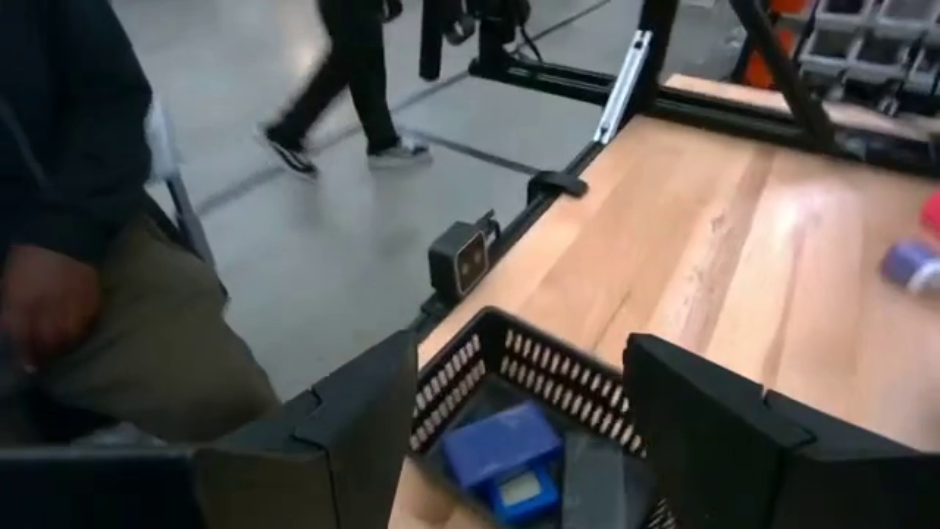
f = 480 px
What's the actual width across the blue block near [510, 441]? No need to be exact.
Approximately 3 cm
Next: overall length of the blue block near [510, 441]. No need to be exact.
Approximately 6 cm
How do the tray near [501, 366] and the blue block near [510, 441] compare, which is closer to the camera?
The blue block
